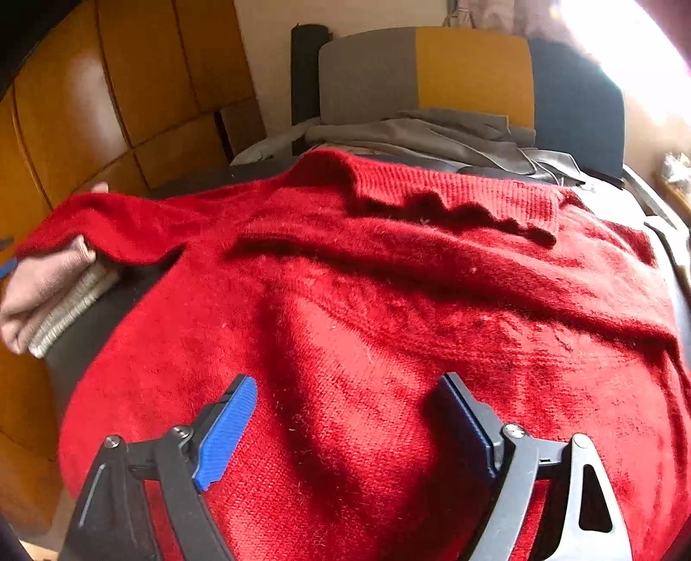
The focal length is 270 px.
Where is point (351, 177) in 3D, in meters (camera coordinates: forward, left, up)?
(0.229, -0.007, 0.116)

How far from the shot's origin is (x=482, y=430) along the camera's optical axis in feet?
0.234

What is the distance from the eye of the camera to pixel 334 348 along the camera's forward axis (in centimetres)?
13.0

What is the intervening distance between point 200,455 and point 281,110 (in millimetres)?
1505

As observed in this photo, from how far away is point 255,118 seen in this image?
1127 mm

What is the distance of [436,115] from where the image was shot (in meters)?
0.612

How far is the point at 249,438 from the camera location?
0.337ft

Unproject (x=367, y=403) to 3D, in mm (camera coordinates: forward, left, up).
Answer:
(109, -10, -44)

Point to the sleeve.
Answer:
(108,220)

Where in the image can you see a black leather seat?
(87,332)

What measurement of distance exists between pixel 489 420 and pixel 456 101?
0.902 meters

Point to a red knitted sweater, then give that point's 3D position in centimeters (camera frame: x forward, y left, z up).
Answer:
(389, 302), at (15.0, -2.5, -0.1)

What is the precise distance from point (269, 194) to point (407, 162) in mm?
220

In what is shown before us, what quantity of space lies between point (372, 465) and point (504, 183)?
0.250m

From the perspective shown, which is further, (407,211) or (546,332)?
(407,211)

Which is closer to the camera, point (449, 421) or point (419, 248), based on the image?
point (449, 421)

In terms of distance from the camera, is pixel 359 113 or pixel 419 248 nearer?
pixel 419 248

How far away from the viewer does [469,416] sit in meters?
0.081

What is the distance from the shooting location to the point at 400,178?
0.709 feet

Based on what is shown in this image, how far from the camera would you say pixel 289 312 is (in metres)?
0.146
